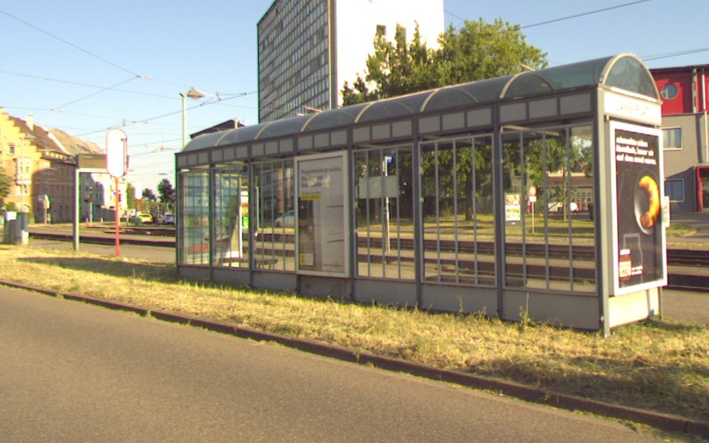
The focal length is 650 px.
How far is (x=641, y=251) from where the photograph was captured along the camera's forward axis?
68.6 feet

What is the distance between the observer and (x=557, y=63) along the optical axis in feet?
25.3

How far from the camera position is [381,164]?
9.31m

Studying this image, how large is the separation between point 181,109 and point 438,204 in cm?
1147

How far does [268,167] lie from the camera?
13.9 metres

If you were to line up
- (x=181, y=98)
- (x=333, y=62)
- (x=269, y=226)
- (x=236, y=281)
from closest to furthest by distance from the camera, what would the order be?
(x=269, y=226)
(x=236, y=281)
(x=181, y=98)
(x=333, y=62)

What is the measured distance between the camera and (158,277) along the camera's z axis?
44.9 feet

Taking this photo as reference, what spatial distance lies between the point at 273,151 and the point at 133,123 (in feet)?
73.3

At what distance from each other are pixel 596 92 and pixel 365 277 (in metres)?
4.35

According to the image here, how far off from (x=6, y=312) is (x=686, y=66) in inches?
2105

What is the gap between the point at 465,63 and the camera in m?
47.5

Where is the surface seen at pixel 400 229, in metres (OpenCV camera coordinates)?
(0.66, 0.10, 9.07)

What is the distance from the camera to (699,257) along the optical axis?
18819 millimetres

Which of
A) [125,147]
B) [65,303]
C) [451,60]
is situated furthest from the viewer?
[451,60]

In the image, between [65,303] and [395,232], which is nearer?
[395,232]

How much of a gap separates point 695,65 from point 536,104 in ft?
168

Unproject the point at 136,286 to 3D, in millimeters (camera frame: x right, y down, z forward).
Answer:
(-3607, 1052, 11817)

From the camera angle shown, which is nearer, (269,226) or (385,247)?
(385,247)

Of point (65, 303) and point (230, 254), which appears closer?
point (65, 303)

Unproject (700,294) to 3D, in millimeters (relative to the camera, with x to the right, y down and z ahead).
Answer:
(5304, 1109, 9495)

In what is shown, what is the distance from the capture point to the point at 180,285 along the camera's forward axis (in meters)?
12.3

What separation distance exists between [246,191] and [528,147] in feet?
19.4

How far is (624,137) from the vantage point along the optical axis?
22.6 ft
